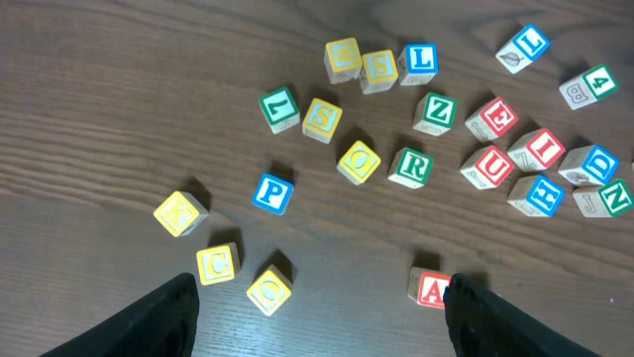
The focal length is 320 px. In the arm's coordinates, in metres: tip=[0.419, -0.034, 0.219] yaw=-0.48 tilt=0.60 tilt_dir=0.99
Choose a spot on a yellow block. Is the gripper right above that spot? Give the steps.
Yellow block: pixel (269, 291)
Spot straight below the gripper: (301, 243)
Gap right in the image: about -0.027 m
Gap up in the image: about -0.039 m
Image right, in the arm's axes = (cos(yaw), sin(yaw)) = (cos(-0.48), sin(-0.48)) = (0.887, -0.462)
Image up, in the arm's axes = (-sin(yaw), cos(yaw)) = (0.462, 0.887)
Move = gap right * image right + gap up * image up = -0.027 * (0.887, -0.462) + (-0.039) * (0.462, 0.887) = (-0.042, -0.022) m
New position = tip + move = (0.419, -0.034) + (-0.042, -0.022) = (0.377, -0.056) m
Distance to move = sqrt((-0.042)^2 + (-0.022)^2) = 0.047 m
Lined up (within 0.02 m)? 0.047 >= 0.02, so no
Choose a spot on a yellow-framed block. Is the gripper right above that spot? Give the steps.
Yellow-framed block: pixel (216, 258)
Spot straight below the gripper: (301, 243)
Gap right in the image: about -0.075 m
Gap up in the image: about -0.012 m
Image right, in the arm's axes = (cos(yaw), sin(yaw)) = (cos(-0.48), sin(-0.48)) = (0.887, -0.462)
Image up, in the arm's axes = (-sin(yaw), cos(yaw)) = (0.462, 0.887)
Move = gap right * image right + gap up * image up = -0.075 * (0.887, -0.462) + (-0.012) * (0.462, 0.887) = (-0.072, 0.024) m
New position = tip + move = (0.419, -0.034) + (-0.072, 0.024) = (0.347, -0.010) m
Distance to move = sqrt((-0.072)^2 + 0.024^2) = 0.076 m
Lined up (within 0.02 m)? 0.076 >= 0.02, so no
